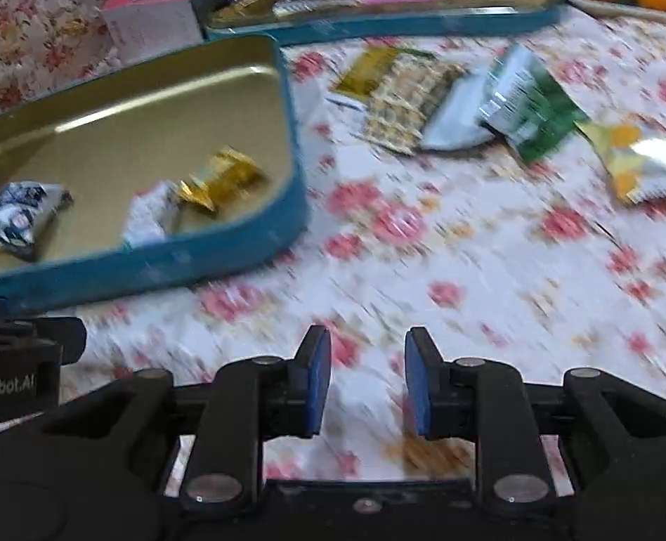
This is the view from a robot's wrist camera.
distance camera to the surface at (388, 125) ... 29.5cm
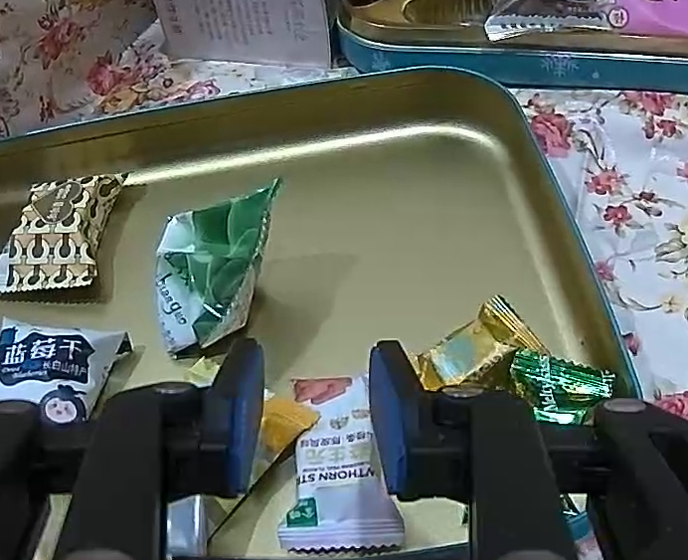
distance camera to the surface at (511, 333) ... 24.2cm
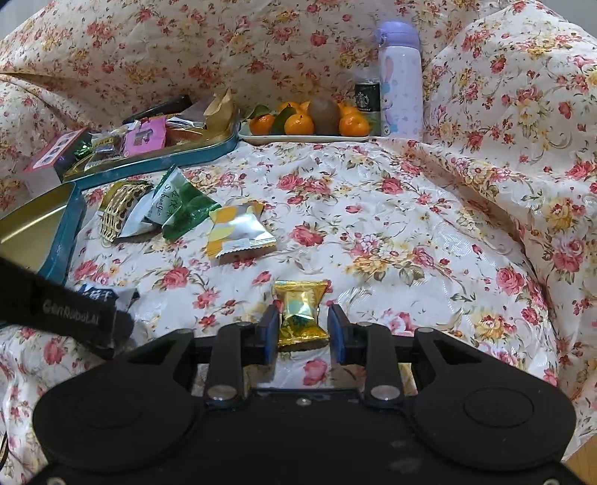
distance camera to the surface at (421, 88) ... 33.2cm
